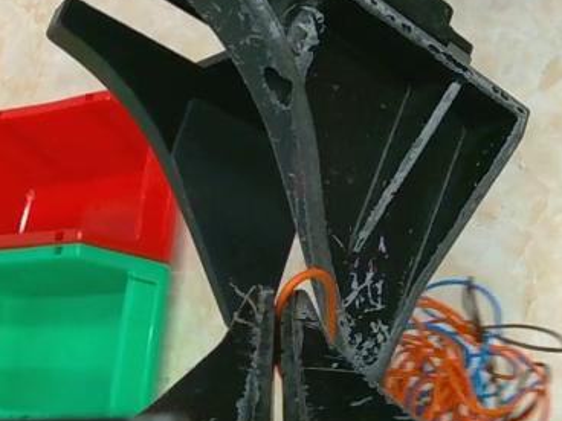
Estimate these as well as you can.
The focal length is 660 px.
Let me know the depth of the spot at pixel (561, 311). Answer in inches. 15.4 in
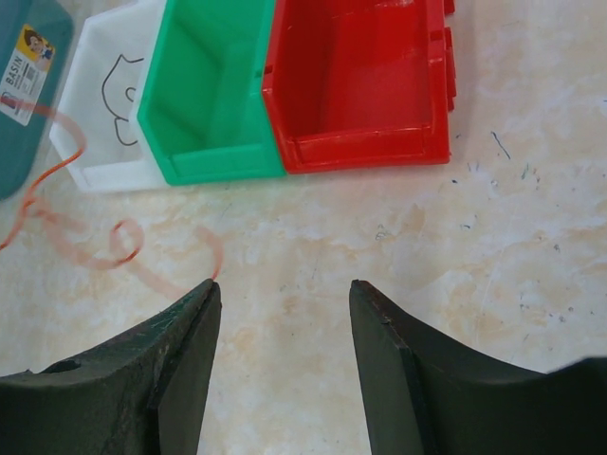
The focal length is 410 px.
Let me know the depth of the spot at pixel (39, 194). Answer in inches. 20.1 in
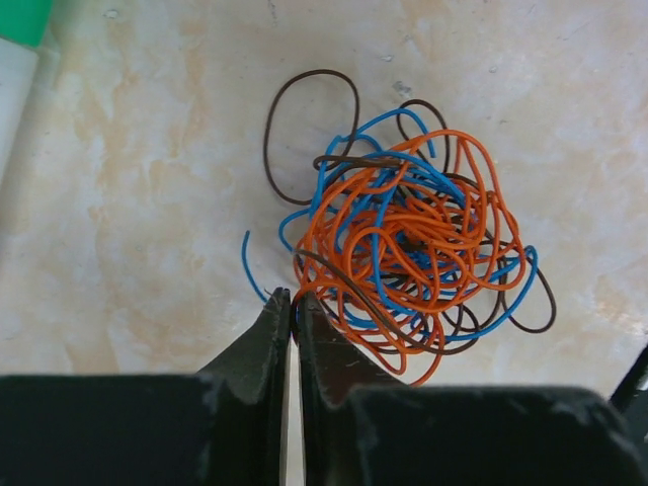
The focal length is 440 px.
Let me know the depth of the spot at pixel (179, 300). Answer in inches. 8.2 in
